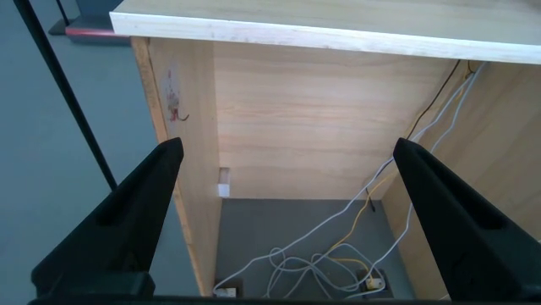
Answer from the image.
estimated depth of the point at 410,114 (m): 0.933
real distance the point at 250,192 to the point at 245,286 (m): 0.358
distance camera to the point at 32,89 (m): 1.511
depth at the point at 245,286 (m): 0.996
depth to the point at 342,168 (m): 1.106
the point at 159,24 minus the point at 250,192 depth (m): -0.964
